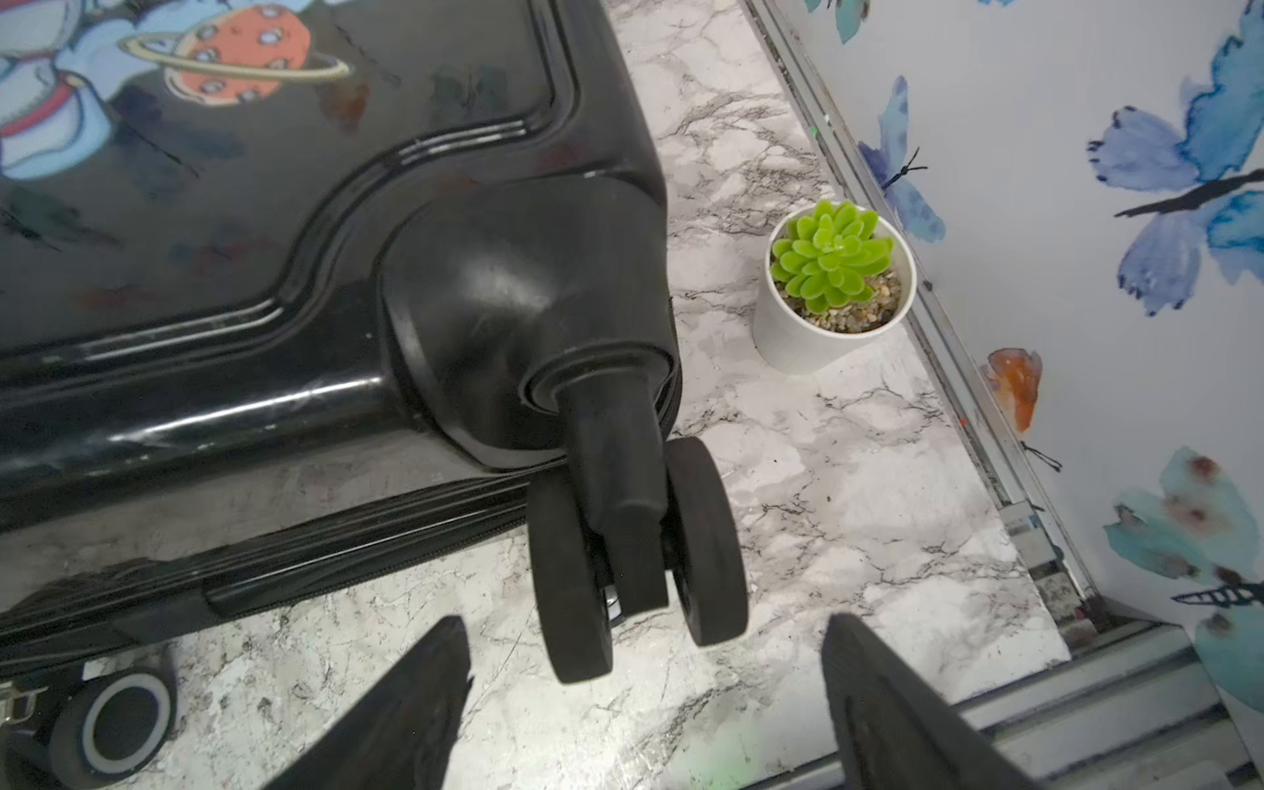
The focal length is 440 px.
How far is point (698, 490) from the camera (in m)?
0.109
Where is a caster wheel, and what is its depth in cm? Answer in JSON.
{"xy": [700, 528], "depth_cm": 10.5}
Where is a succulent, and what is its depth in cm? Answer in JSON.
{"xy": [827, 253], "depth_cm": 24.6}
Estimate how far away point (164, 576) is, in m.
0.145
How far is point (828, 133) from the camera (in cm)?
44.9
